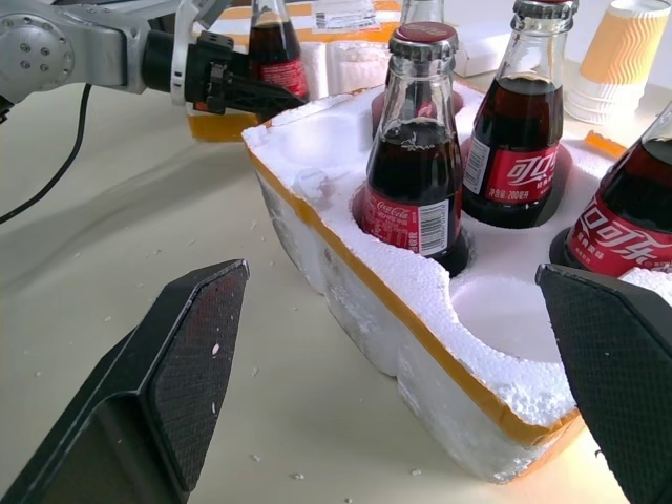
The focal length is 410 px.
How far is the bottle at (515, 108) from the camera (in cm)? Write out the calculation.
Physical span ≈ 4.3 cm
Edges: (482, 102), (562, 118)
Apparent span = √((562 − 482)² + (118 − 102)²) = 82 px
Distance from the camera = focal length × physical span / apparent span = 410 × 4.3 / 82 = 21.5 cm
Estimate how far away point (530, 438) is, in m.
0.139
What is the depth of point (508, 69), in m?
0.214
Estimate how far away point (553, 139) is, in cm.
22.2
